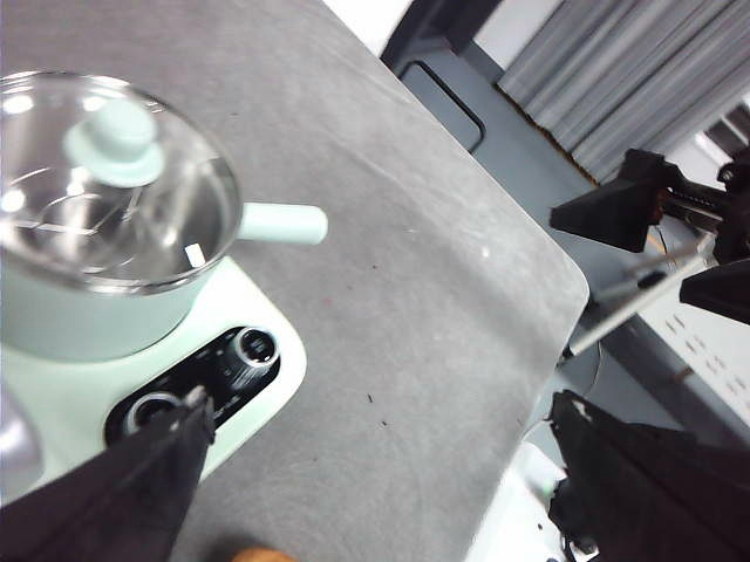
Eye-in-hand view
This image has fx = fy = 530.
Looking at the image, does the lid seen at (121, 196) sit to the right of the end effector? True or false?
False.
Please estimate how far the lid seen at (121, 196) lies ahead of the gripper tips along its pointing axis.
207 mm.
